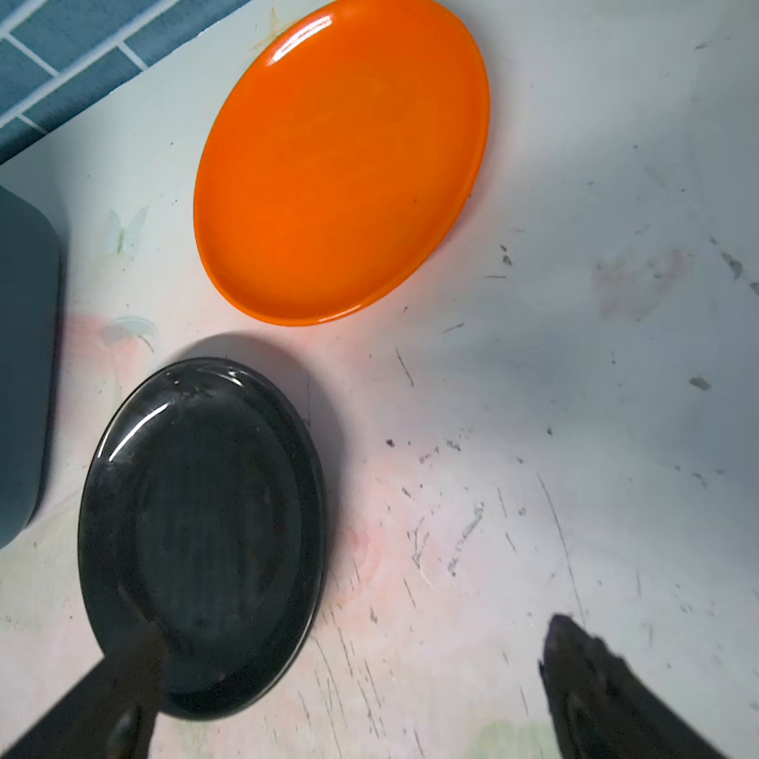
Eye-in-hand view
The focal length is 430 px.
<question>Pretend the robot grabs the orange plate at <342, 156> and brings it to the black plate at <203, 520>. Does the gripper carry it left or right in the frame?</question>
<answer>left</answer>
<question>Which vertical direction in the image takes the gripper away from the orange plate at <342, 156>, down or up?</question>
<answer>down</answer>
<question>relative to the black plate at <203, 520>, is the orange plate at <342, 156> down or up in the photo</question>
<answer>up</answer>
